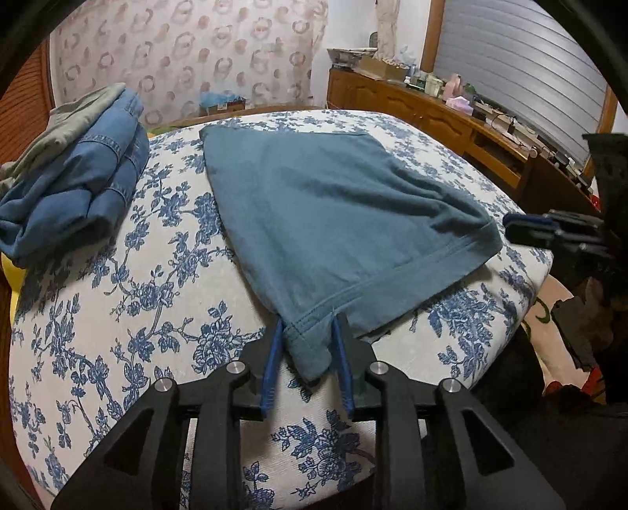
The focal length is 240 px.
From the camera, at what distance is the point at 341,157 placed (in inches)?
9.89

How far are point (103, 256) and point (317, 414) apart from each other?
0.670 ft

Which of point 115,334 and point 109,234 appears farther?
point 109,234

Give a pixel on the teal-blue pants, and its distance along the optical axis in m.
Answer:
(334,211), 0.196 m

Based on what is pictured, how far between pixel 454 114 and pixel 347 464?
5.033 ft

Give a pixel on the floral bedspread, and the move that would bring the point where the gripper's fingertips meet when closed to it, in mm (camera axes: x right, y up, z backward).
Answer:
(117,314), offset (-129, 0, 5)

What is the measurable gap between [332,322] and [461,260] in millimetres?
127

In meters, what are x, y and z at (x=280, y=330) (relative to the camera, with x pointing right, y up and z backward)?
(-0.013, -0.031, -0.109)

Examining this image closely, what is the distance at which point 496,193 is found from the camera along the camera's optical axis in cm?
29.4

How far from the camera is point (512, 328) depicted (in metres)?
0.14

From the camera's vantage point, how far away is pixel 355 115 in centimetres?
42.2

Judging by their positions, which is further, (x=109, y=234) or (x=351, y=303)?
(x=109, y=234)

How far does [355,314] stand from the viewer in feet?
0.45

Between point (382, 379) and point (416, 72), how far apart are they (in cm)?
216.1

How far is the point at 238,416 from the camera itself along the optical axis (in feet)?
0.21

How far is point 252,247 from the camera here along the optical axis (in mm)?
162

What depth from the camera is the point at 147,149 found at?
10.20 inches

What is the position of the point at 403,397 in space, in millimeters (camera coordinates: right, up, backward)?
(29, -41, -62)

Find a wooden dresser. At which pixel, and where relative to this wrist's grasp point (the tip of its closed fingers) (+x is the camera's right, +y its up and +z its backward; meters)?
(451,122), offset (0.826, 0.848, -0.906)

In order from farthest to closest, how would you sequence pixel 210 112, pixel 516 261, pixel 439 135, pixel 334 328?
pixel 210 112 → pixel 439 135 → pixel 516 261 → pixel 334 328
